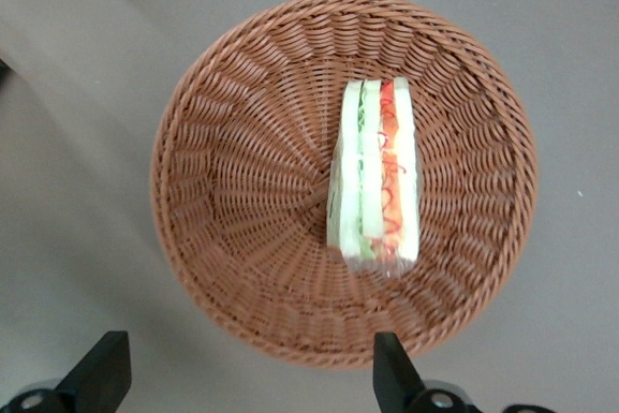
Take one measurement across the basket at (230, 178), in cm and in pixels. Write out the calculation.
True size: about 29.1 cm
Edge pixels: (151, 180), (535, 180)
Size in the image = 535 - 151 = 384 px
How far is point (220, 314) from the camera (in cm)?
34.8
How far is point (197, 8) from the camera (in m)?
0.35
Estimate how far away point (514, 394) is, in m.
0.40
